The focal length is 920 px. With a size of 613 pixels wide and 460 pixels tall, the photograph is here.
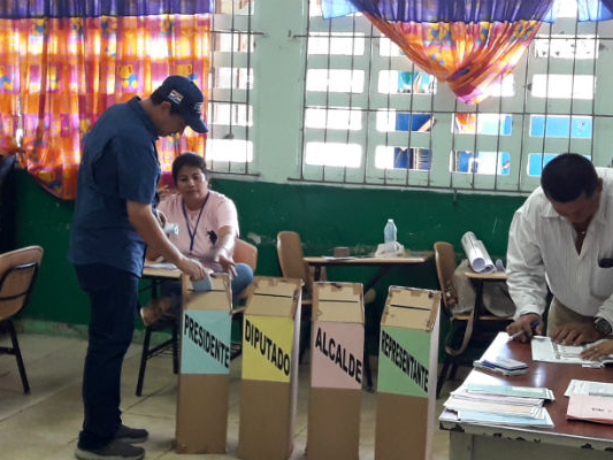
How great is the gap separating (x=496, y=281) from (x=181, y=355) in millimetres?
1981

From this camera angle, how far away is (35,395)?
5.15 metres

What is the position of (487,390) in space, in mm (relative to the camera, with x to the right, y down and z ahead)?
(522, 464, 2658)

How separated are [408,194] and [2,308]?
255 centimetres

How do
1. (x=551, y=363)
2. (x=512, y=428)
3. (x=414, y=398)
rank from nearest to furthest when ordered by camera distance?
(x=512, y=428)
(x=551, y=363)
(x=414, y=398)

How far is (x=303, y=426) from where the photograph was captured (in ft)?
15.4

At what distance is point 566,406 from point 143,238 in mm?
2029

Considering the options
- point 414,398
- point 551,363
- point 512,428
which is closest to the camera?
point 512,428

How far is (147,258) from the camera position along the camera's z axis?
5508 millimetres

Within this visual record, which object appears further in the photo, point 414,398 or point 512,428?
point 414,398

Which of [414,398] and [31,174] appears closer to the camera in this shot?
[414,398]

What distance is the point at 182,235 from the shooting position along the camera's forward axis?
534 centimetres

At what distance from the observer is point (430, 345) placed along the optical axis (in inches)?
151

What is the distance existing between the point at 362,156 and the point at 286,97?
0.65 meters

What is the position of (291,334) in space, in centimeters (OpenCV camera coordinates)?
(-7, 46, 406)

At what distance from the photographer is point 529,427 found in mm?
2331

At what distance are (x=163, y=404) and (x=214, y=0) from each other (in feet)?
8.90

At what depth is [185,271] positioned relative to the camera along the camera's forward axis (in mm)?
4013

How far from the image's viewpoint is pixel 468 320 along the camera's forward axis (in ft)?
17.3

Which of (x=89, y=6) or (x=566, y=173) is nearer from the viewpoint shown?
(x=566, y=173)

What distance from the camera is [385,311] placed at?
3898 mm

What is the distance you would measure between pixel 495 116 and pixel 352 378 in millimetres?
2398

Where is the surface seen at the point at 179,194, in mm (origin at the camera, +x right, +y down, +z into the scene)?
(-739, -205, 5399)
